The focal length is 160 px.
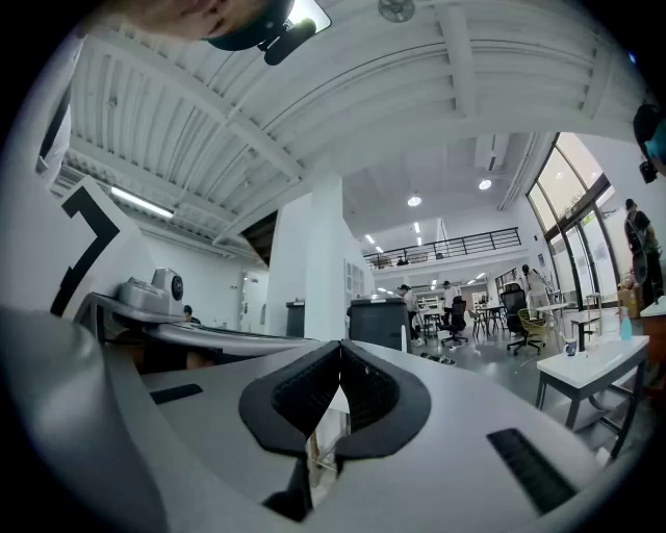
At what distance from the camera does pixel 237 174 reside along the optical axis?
165.7 centimetres

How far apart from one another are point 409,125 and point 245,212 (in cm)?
239.4

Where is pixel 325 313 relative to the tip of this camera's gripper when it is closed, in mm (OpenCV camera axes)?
(-85, 264, 889)

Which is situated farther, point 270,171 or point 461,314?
point 461,314

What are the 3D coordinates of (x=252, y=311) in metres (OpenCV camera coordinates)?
(-2.186, 1.169, 3.570)

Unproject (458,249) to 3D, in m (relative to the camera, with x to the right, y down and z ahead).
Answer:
(4.404, -0.593, 5.000)

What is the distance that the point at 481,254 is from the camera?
14.676 feet

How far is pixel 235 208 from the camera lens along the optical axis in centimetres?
229.1

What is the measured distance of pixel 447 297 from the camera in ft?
12.602

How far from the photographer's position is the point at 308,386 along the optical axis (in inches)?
2.96

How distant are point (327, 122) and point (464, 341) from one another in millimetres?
4409

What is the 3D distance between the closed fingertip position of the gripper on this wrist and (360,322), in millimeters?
1289

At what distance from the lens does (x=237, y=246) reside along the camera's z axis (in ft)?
10.796

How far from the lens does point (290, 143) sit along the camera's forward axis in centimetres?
134.9

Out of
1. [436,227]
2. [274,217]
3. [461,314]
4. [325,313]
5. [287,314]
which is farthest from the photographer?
[436,227]

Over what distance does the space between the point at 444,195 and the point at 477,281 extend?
11.198ft

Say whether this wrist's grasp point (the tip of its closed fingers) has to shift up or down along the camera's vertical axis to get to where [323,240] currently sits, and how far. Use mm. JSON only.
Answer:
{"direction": "up", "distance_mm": 235}

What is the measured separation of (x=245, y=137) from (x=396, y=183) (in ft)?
14.895

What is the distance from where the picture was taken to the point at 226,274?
338.0 cm

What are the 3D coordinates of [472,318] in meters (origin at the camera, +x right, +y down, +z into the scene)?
(3.356, 1.327, 3.140)

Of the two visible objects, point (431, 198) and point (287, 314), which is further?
point (431, 198)

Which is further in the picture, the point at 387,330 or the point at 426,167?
the point at 426,167

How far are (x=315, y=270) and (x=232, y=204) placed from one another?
2176mm

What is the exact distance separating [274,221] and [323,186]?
1.376 m

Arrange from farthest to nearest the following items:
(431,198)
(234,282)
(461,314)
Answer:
(431,198), (234,282), (461,314)

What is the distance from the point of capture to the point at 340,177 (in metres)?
1.536

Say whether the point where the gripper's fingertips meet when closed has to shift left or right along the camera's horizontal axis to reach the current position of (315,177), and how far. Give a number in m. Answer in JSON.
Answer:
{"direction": "left", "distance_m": 0.230}
